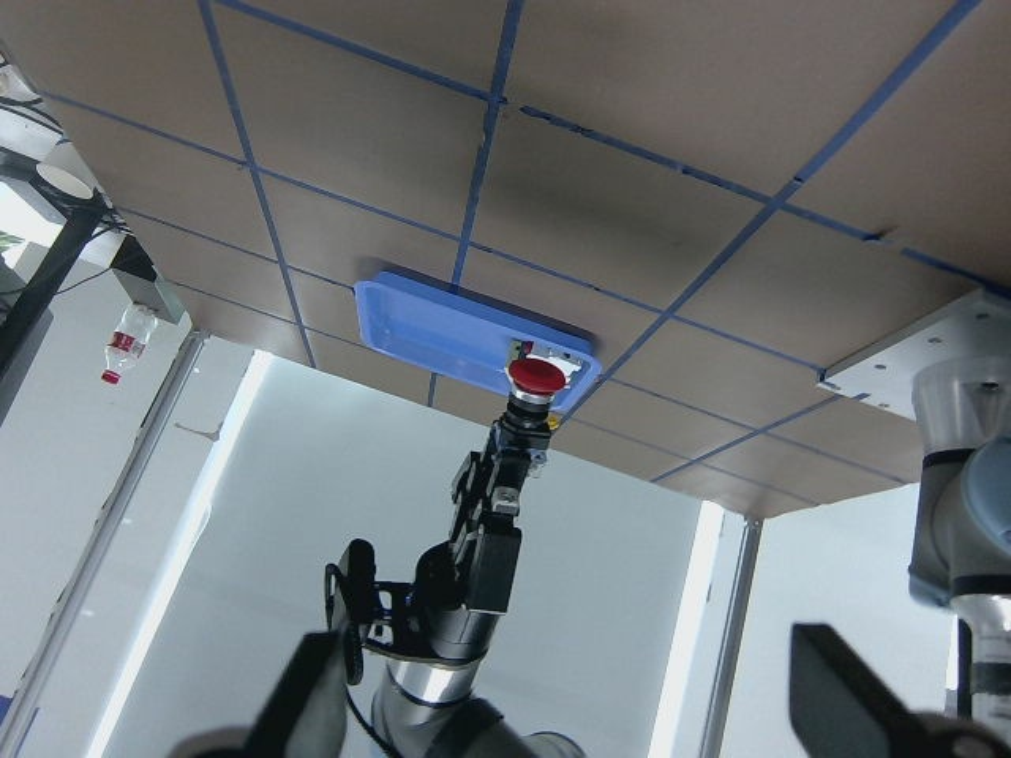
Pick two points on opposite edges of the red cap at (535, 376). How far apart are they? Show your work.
Real span ≈ 4.4 cm
Edge pixels: (508, 373), (565, 380)
Span in the image = √((565 - 508)² + (380 - 373)²) = 57 px
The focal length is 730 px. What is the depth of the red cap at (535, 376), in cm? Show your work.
Distance from the camera = focal length · real span / span in the image = 730 · 4.4 / 57 = 56.4 cm
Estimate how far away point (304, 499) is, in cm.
255.0
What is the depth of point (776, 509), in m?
1.42
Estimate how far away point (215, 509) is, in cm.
250.5
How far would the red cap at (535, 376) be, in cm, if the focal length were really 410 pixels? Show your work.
Distance from the camera = focal length · real span / span in the image = 410 · 4.4 / 57 = 31.6 cm
